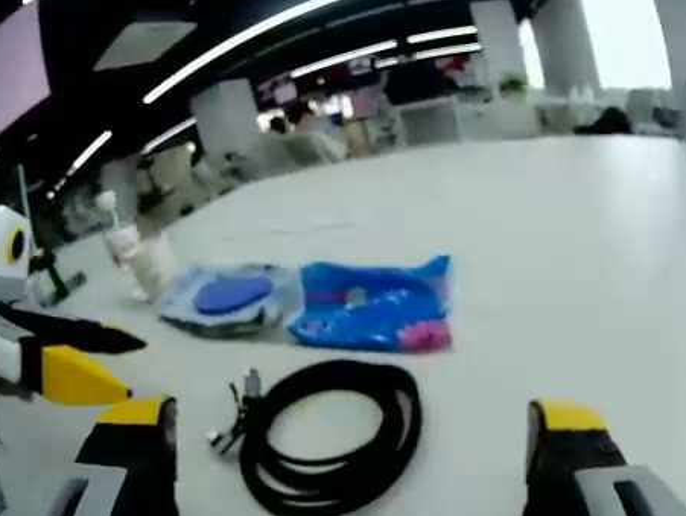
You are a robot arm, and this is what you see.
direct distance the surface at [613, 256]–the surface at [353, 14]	532.0 cm
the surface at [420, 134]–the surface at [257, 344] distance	206.3 cm
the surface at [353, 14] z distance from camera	396.4 cm
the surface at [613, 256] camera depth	22.6 cm
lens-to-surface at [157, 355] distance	28.5 cm
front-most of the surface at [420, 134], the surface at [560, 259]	the surface at [560, 259]
